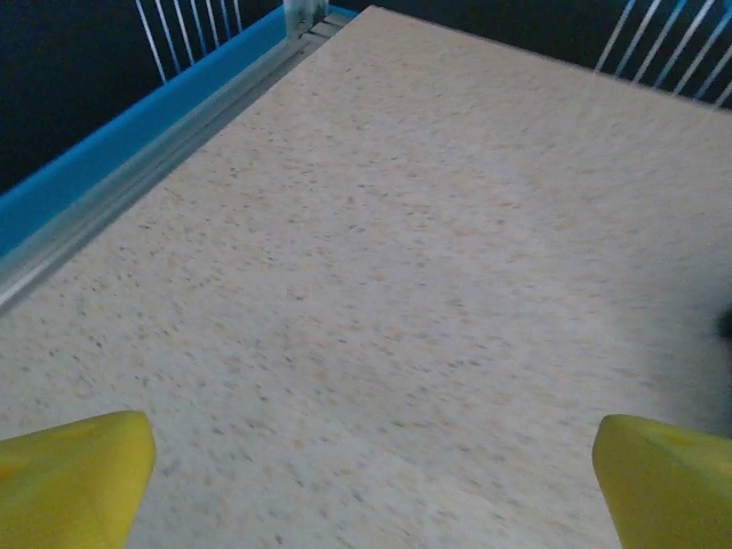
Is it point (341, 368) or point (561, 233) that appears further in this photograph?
point (561, 233)

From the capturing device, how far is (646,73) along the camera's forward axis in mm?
416

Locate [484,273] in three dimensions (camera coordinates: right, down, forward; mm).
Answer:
(74, 0, 277)

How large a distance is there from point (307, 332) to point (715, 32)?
425mm

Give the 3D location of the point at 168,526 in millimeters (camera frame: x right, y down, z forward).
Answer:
(-84, 107, 187)

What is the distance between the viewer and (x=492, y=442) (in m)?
0.22

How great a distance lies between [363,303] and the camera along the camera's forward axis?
0.26m

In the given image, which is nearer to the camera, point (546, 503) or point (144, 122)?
point (546, 503)

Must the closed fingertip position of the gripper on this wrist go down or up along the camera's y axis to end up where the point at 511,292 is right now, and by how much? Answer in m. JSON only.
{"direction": "up", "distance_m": 0.023}

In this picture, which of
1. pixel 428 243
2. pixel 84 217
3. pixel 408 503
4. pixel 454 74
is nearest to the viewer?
pixel 408 503

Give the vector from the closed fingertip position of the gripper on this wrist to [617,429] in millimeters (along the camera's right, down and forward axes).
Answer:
(47, -4, -8)

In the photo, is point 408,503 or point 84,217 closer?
point 408,503

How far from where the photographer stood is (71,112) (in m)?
0.33

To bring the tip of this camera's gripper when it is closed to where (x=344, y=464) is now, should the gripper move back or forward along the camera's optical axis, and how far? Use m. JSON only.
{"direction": "forward", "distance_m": 0.113}

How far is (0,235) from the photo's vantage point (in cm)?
30.2

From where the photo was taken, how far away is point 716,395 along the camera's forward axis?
0.24 meters

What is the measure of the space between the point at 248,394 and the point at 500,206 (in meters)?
0.21

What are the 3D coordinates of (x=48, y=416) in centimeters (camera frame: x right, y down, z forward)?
(-15.1, 6.8, 21.0)

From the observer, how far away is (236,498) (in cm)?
19.5

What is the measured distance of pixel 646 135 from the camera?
37.5 centimetres

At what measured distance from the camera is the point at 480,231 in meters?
0.30

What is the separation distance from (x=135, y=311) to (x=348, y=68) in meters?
0.29

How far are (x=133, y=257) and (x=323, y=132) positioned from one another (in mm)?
170

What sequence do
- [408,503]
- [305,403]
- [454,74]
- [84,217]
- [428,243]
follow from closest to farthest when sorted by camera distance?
[408,503], [305,403], [428,243], [84,217], [454,74]

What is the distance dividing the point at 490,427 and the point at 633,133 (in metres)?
0.30

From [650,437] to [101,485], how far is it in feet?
0.32

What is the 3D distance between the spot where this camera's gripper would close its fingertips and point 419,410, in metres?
0.14
